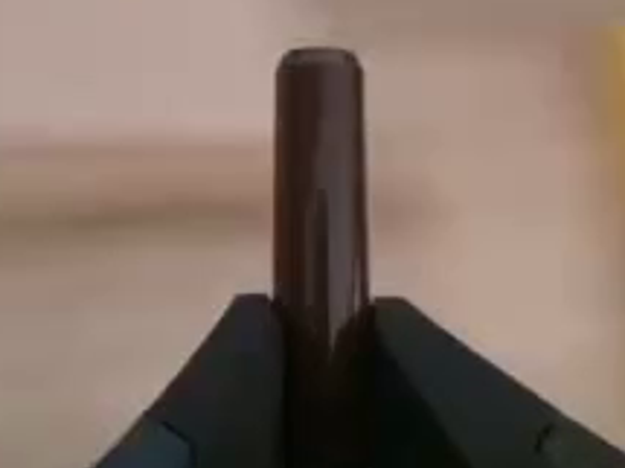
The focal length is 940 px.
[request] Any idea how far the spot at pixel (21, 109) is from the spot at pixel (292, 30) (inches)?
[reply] Best guess: 2.4 in.
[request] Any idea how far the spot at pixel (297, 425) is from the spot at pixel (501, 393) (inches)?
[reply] Best guess: 1.0 in.
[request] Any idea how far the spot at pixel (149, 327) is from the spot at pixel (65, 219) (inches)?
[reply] Best guess: 1.0 in.
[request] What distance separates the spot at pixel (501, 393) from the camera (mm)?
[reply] About 82 mm from the camera.
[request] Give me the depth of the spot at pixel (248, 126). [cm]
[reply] Depth: 19.0 cm.
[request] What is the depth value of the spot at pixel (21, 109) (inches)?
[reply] That's 6.6 in.
